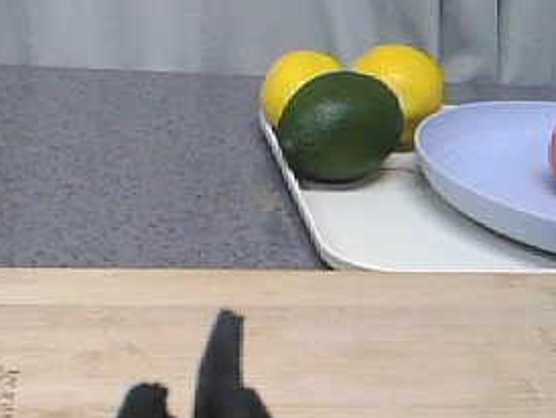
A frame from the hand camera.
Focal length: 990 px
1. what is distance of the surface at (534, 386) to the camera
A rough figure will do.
Looks like 41 centimetres.
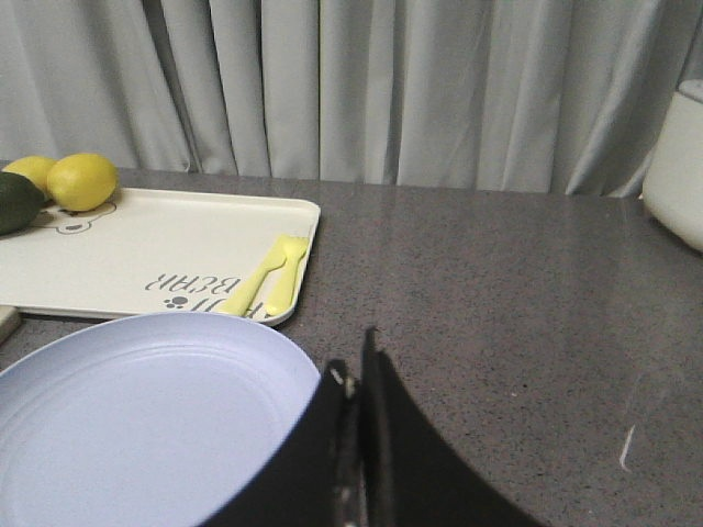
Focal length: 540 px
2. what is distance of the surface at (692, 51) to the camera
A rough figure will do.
Looks like 66 centimetres.
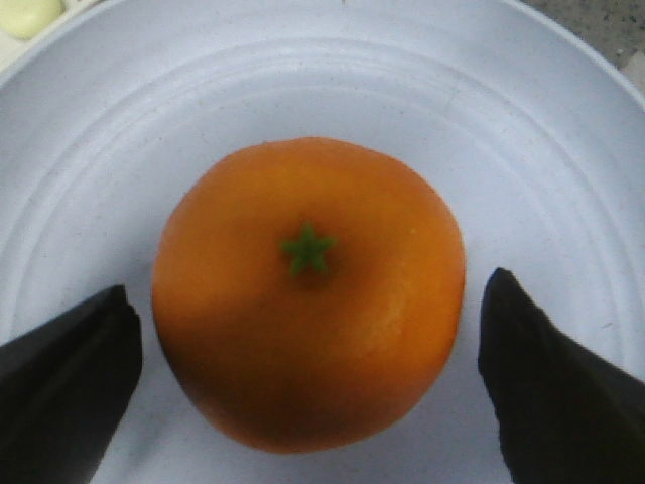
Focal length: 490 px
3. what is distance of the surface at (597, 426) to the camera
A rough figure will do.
Looks like 7 centimetres.
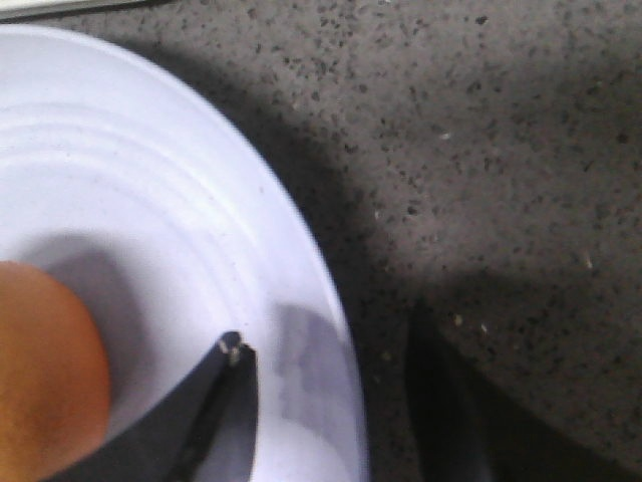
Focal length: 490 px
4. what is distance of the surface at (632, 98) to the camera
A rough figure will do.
Looks like 13 centimetres.
